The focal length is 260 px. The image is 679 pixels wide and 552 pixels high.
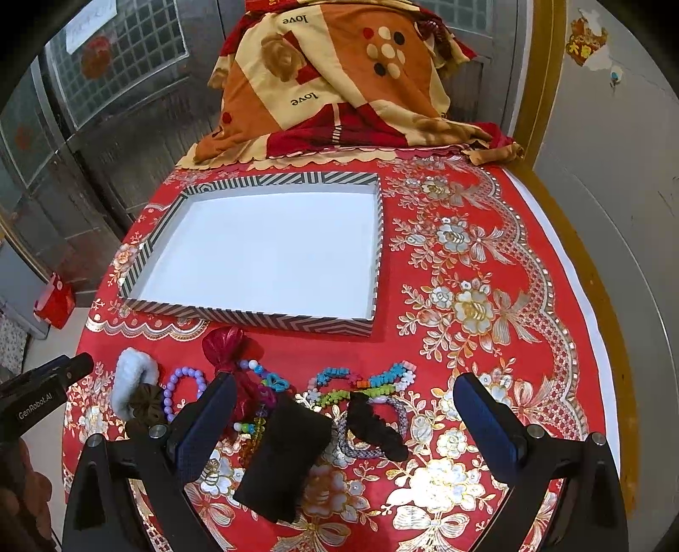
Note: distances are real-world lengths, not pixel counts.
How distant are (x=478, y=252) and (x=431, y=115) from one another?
36.4 cm

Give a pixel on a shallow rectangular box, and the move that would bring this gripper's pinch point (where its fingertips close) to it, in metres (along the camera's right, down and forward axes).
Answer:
(254,316), offset (-0.083, -0.022, 0.105)

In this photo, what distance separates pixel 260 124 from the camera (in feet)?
1.486

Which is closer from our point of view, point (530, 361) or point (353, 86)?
point (530, 361)

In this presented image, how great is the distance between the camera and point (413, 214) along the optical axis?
1.109 feet

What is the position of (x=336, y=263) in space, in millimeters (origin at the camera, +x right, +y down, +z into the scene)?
(-6, -42, 294)

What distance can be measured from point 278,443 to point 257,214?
0.303 metres

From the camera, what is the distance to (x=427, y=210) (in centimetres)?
34.2

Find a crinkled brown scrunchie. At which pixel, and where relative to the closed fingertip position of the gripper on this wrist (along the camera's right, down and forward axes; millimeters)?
(146, 403), offset (-203, 69, 70)

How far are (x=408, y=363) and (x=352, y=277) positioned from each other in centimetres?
11.2

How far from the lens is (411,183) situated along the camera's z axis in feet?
1.243

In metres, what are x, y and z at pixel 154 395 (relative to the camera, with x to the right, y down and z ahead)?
(-0.196, 0.099, 0.208)

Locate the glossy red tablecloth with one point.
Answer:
(487, 254)

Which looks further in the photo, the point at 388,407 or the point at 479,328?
the point at 479,328

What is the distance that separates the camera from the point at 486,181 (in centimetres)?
38.2

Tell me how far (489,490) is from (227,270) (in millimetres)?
371

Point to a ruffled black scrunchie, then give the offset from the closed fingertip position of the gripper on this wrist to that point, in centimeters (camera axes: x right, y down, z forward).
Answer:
[376, 427], offset (2.2, 4.9, 3.3)

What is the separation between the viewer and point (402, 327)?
0.253 metres

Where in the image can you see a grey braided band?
(401,418)

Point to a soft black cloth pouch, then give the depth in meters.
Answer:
(288, 458), 0.170 meters

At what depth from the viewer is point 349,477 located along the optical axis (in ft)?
0.600

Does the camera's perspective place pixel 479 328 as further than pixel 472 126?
No

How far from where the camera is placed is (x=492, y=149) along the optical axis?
39.4 centimetres
